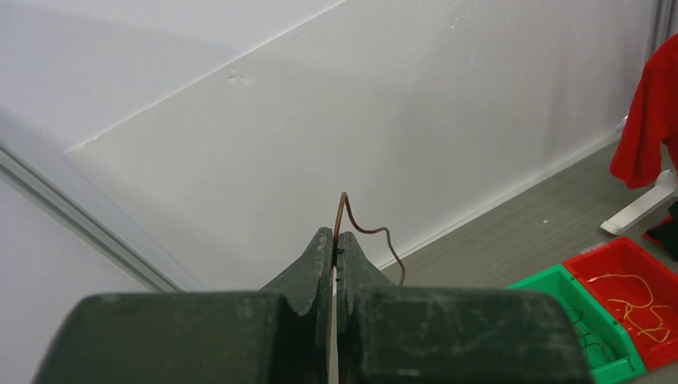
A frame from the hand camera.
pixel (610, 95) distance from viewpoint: 81.9 cm.
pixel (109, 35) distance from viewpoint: 49.6 cm.
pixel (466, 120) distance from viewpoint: 74.2 cm.
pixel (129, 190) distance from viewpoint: 61.6 cm.
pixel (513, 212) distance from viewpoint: 83.7 cm.
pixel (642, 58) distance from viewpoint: 78.9 cm.
